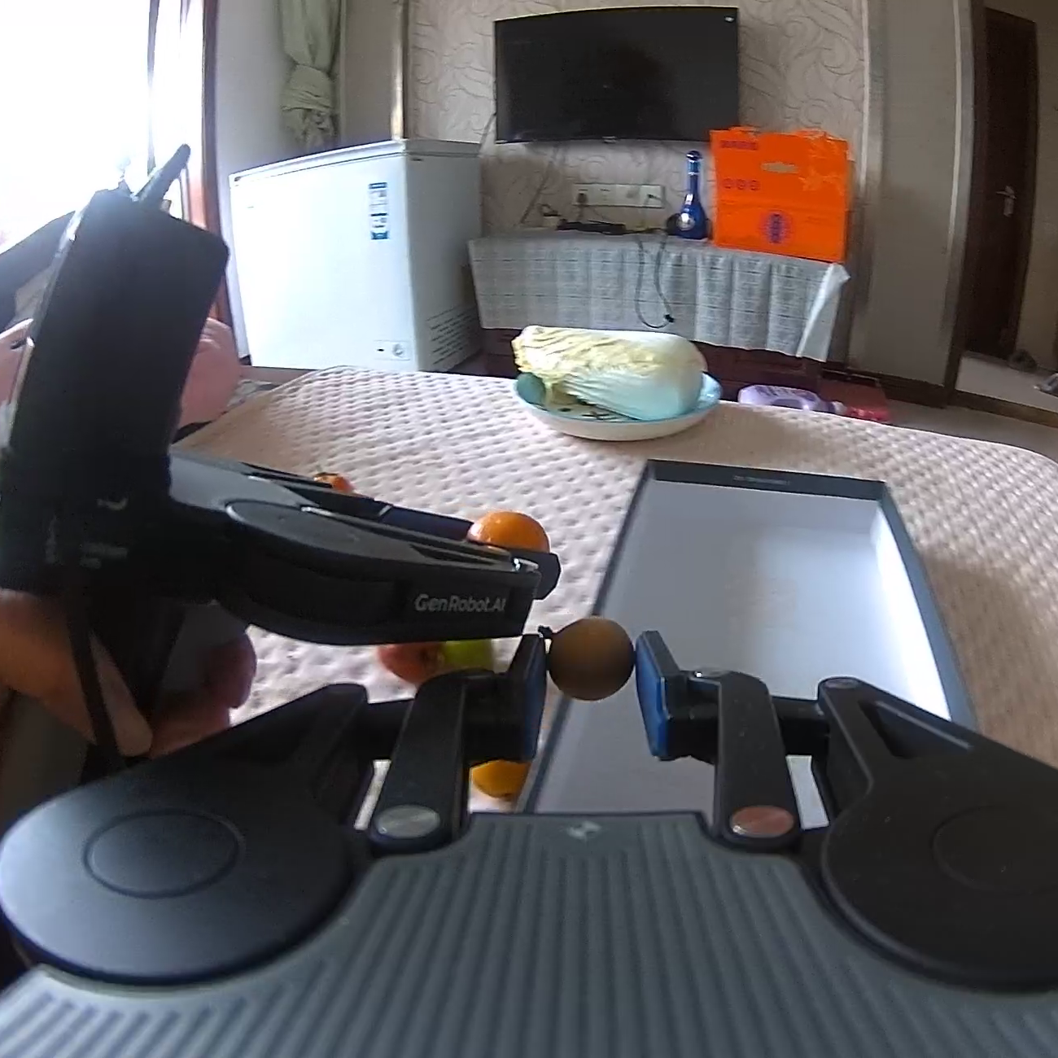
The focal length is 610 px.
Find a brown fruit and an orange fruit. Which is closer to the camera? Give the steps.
Brown fruit: pixel (592, 659), depth ≈ 13.3 cm
Orange fruit: pixel (497, 526), depth ≈ 24.0 cm
Compare the depths: 13.3 < 24.0
Answer: brown fruit
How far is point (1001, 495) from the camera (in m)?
0.46
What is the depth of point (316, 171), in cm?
167.5
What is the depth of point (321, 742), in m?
0.07
